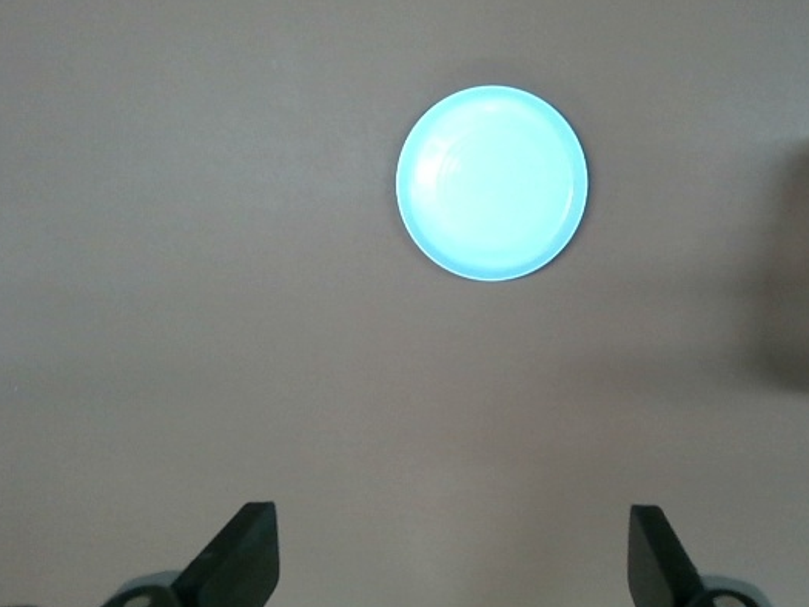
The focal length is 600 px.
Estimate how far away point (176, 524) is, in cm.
67.9
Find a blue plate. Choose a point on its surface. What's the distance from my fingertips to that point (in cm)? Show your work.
Where the fingertips would meet: at (452, 538), depth ≈ 16.4 cm
Blue plate: at (490, 174), depth ≈ 58.5 cm
Ahead = object depth − fingertip depth = 58.5 − 16.4 = 42.1 cm
Right of the fingertips ≈ 1.1 cm
Down from the fingertips ≈ -19.8 cm
Straight-line distance = √(ahead² + right² + down²) = √(42.1² + 1.1² + (-19.8)²) = 46.5 cm
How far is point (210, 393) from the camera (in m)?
0.649
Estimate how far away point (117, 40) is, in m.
0.588
